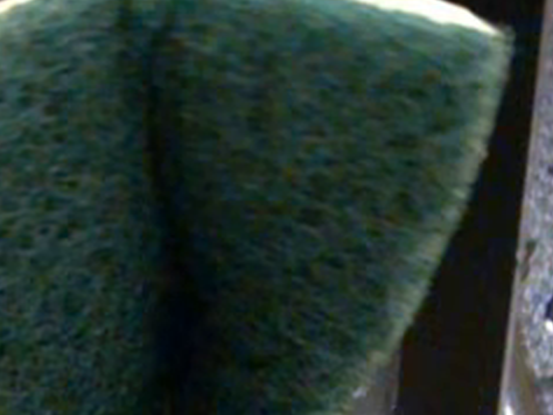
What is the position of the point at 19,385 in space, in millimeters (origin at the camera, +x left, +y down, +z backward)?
(22, 16, -64)

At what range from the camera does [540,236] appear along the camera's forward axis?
0.20 metres

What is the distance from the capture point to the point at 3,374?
63 millimetres

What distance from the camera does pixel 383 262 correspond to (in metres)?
0.07

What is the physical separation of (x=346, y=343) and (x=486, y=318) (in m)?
0.11

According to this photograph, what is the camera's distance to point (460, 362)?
0.18m

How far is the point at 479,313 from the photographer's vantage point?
17.1cm

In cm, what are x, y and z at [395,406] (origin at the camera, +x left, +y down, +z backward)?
(-3.0, 5.2, -20.3)

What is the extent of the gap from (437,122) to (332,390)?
0.085 ft

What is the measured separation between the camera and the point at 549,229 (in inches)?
8.02

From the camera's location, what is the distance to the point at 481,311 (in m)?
0.17

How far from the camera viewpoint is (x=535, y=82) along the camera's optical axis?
15.5 cm

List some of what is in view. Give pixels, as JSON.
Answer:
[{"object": "folded green sponge", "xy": [155, 234]}]
